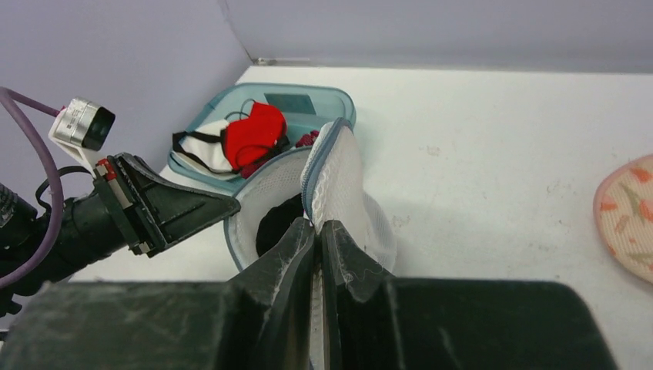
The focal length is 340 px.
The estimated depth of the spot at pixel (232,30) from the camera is 36.3 inches.
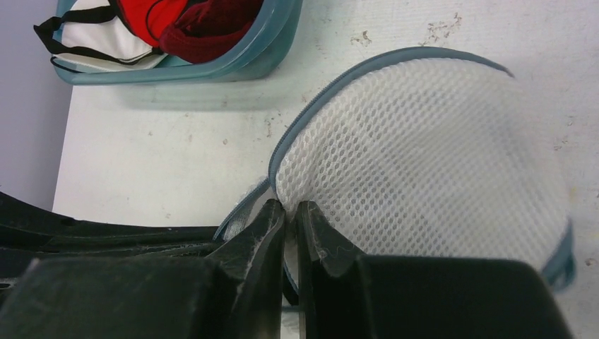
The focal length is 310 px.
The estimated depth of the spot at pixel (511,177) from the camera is 5.9 inches.
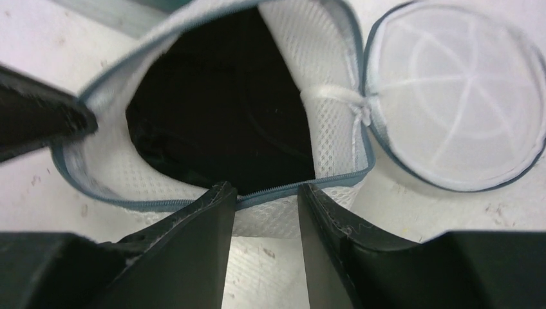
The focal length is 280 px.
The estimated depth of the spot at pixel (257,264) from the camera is 9.0 inches.
